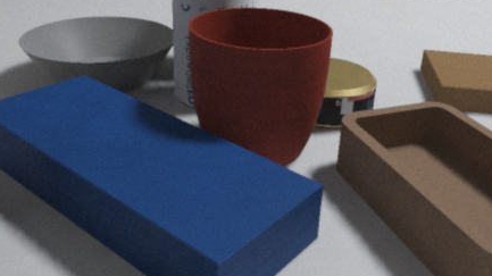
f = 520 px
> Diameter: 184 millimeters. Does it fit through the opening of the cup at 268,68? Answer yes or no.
No
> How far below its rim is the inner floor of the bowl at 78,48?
35 millimeters
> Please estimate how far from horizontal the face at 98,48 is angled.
55 degrees
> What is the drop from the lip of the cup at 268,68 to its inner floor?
91 millimeters
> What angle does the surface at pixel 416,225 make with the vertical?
0 degrees
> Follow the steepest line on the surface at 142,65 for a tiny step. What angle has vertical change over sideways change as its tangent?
58 degrees
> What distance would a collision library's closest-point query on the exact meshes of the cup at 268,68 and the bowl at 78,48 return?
71 millimeters
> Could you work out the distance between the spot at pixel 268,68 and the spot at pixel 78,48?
283 millimeters
